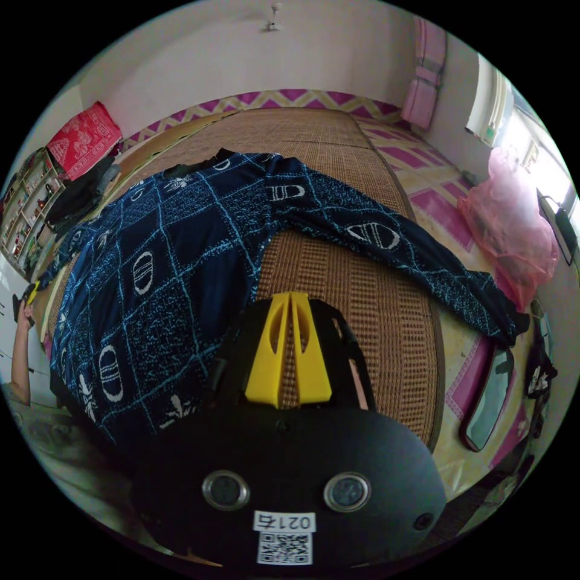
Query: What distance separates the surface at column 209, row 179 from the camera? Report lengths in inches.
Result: Approximately 14.2in.
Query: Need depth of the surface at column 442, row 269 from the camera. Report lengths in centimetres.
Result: Approximately 23.2cm.
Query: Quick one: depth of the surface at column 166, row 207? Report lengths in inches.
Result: Approximately 12.8in.
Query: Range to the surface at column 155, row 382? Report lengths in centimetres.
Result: Approximately 18.1cm.
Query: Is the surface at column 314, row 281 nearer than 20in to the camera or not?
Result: Yes.
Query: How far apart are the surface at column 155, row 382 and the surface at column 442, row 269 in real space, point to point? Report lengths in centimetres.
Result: Approximately 50.4cm.
